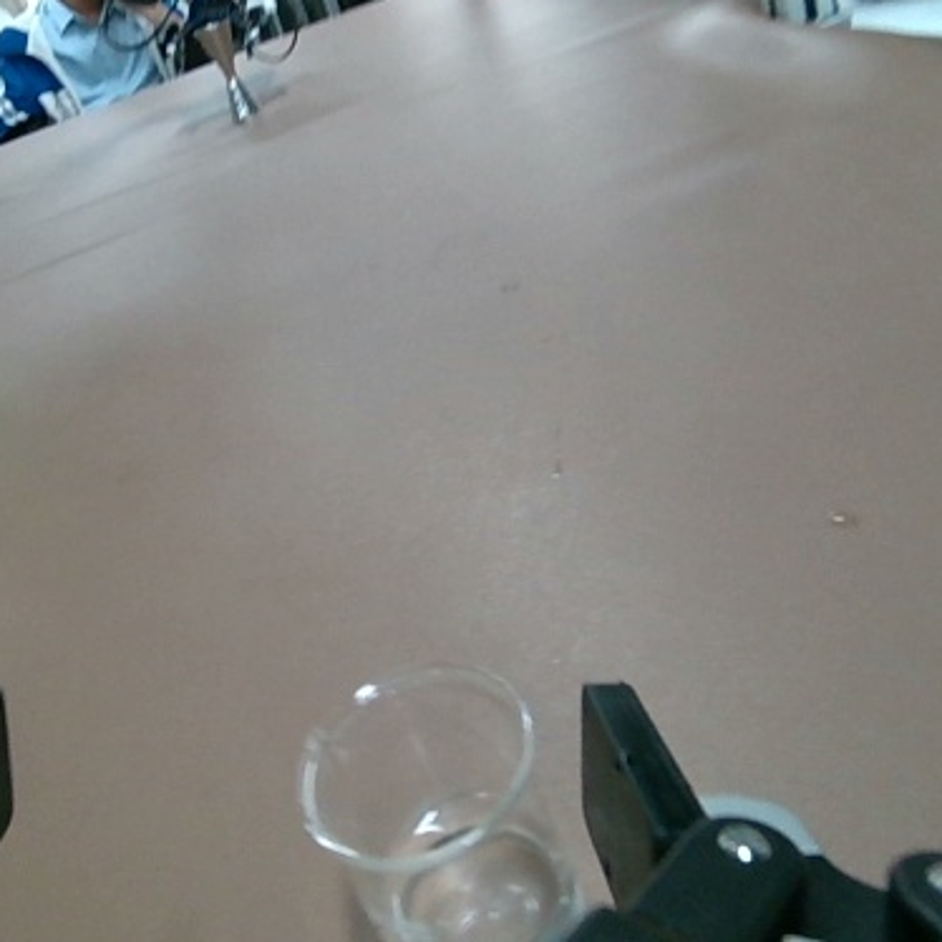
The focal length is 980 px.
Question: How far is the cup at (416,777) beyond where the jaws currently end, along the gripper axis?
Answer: 0.095 m.

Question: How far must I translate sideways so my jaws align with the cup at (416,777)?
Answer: Right by 0.026 m.

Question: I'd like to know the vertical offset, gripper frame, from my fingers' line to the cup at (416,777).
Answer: Down by 0.071 m.

